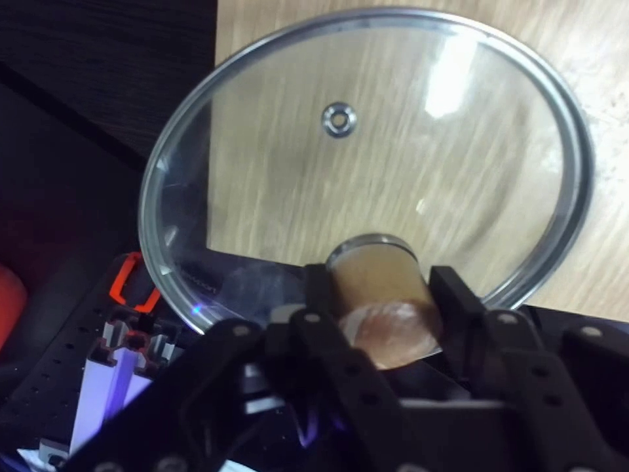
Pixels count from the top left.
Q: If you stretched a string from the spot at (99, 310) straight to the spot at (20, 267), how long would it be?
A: About 57 mm apart.
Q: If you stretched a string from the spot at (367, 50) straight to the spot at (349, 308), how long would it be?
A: About 102 mm apart.
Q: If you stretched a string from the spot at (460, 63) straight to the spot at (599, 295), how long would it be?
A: About 153 mm apart.
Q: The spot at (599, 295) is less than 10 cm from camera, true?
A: no
